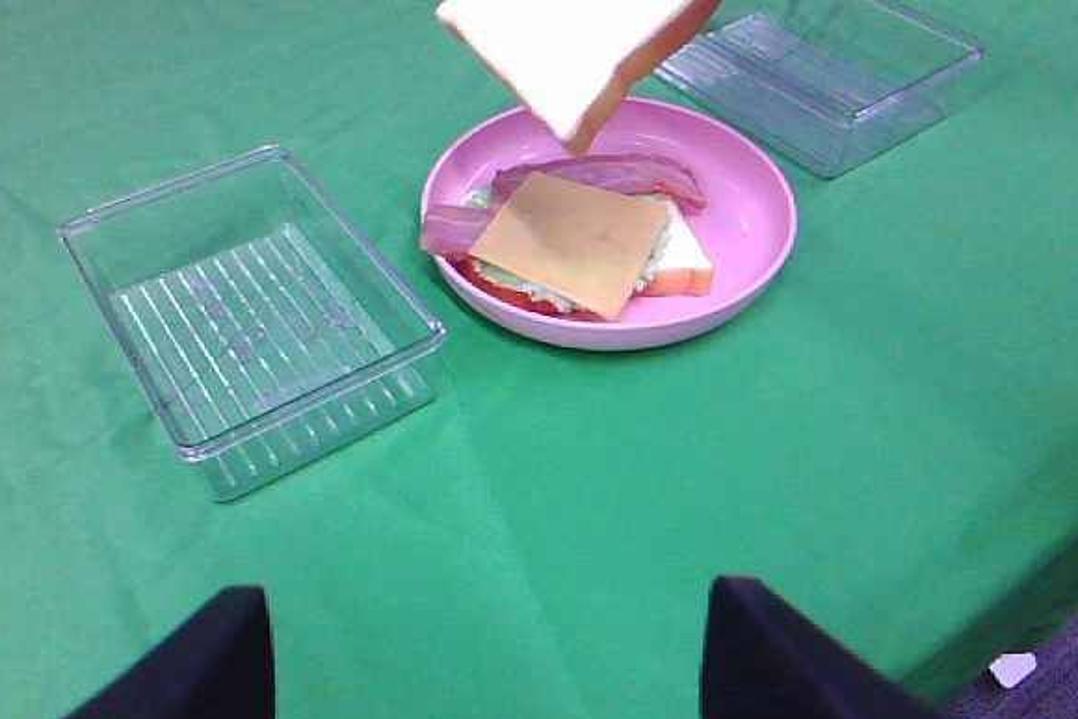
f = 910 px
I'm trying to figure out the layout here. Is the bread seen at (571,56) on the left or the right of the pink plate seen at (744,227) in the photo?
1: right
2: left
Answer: 2
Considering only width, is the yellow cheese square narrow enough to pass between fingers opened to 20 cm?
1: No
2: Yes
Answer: 2
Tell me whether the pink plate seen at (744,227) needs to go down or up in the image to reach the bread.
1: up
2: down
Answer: 1
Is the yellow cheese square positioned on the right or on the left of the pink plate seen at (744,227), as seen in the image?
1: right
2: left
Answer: 2
